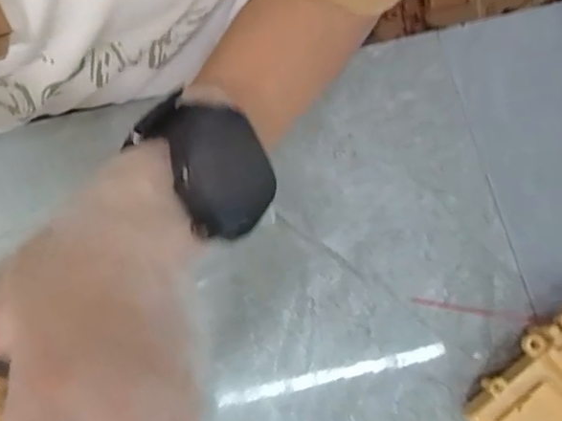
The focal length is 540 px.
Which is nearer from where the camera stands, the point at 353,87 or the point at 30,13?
the point at 30,13

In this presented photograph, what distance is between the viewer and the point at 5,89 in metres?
0.234

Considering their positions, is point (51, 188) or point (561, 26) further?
point (561, 26)

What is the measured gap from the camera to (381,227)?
32.2cm

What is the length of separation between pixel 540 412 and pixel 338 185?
15.3 centimetres

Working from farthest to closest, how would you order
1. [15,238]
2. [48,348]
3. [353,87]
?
[353,87] > [15,238] > [48,348]

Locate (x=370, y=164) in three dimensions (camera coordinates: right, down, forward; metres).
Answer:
(0.050, -0.027, 0.329)

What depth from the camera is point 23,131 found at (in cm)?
31.6

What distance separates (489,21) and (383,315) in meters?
0.196

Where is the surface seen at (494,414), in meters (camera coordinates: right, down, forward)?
(0.103, 0.101, 0.280)

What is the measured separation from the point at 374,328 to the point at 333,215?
6.8 centimetres

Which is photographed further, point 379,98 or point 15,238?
point 379,98

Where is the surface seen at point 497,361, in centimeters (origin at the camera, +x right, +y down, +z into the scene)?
(11.5, 8.2, 31.0)

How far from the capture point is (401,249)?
32.0 centimetres

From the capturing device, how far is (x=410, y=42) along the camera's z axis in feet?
1.154

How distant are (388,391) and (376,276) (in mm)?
62

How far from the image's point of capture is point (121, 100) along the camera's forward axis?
31.9cm

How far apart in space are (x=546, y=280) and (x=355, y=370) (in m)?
0.119

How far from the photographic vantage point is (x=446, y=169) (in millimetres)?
333

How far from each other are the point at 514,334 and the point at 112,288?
9.16 inches

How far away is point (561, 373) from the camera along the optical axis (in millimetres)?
282

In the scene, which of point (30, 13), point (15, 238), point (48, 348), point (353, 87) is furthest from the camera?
point (353, 87)

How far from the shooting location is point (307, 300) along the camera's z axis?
30.9 centimetres
